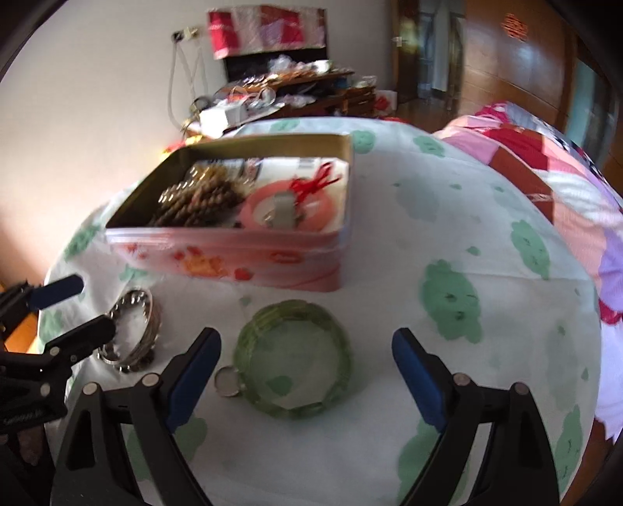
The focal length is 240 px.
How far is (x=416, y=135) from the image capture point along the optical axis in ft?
0.91

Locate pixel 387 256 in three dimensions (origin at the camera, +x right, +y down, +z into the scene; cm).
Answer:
(5.9, -0.6, 16.3)

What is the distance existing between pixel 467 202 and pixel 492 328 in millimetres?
133

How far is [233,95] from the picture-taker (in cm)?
111.6

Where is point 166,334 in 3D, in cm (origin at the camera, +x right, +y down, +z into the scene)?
(-9.3, 4.7, 13.7)

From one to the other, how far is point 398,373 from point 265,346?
0.08 metres

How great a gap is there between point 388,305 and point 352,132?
10.22 inches

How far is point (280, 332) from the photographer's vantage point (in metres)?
0.14

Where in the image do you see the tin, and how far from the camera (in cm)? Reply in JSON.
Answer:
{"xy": [249, 268], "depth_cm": 14.4}

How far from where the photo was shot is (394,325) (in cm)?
13.0

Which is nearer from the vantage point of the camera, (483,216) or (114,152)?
(483,216)

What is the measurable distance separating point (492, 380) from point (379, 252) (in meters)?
0.12

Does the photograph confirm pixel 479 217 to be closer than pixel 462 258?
No

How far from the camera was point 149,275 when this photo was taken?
17.2cm

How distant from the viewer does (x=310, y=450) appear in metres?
0.09

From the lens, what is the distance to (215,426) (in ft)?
0.33

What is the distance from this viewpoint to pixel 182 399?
0.07m
